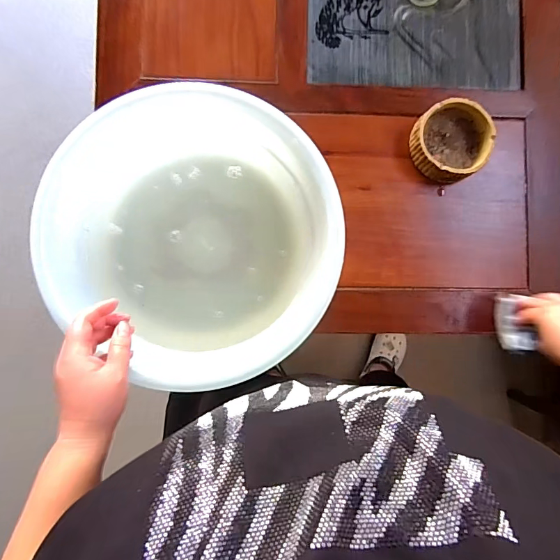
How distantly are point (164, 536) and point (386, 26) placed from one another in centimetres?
75.3

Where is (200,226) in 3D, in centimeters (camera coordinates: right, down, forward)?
(-11.2, -7.7, 58.4)

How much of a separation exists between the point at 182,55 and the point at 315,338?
81.8 cm

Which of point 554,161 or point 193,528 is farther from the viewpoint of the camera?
point 554,161

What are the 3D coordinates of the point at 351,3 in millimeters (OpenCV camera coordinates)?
(121, -467, 664)

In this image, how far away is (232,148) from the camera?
1.935ft

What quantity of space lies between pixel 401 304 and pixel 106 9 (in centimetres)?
66.6

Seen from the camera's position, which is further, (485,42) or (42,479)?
(485,42)

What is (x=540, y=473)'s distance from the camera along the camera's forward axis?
235 mm

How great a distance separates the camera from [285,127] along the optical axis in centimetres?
50.7

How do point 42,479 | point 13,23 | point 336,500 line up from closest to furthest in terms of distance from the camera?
point 336,500 → point 42,479 → point 13,23

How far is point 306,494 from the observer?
244 millimetres

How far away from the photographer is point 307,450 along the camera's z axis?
0.873 ft

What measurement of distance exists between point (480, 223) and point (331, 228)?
0.997 feet

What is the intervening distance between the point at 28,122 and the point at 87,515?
1.437 meters

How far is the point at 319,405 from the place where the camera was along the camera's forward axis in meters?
0.295

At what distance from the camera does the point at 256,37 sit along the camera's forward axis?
2.125 feet

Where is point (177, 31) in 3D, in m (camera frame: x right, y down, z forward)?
(-0.164, -0.401, 0.645)

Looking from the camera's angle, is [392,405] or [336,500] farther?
[392,405]

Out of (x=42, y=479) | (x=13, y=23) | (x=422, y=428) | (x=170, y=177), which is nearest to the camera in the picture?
(x=422, y=428)

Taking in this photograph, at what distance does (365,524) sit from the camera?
224 mm

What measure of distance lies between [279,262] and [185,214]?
0.152 m

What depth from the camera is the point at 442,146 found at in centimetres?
64.7
